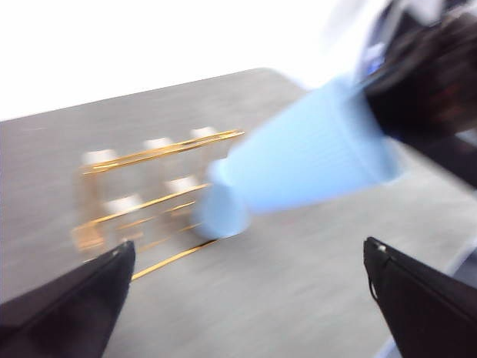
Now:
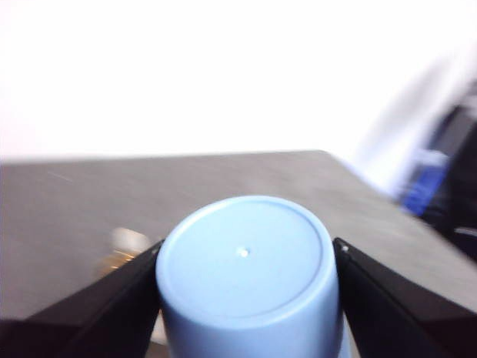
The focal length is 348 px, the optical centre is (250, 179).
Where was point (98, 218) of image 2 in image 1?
[78, 150]
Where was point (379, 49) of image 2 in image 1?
out of view
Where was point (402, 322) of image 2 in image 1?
on the gripper
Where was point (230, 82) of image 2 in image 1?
[165, 5]
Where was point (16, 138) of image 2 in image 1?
out of view
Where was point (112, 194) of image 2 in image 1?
[84, 129]
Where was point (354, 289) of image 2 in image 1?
on the gripper
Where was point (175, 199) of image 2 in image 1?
[140, 125]
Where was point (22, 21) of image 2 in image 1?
out of view
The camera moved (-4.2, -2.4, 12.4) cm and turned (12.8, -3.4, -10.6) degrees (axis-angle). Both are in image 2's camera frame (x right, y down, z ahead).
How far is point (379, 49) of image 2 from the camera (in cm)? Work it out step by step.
Match in image 1: out of view, so can't triangulate
Estimated depth: about 95.0 cm
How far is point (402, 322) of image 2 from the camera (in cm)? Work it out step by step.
Match in image 1: it moves with the camera, so can't triangulate
Estimated depth: about 8.4 cm
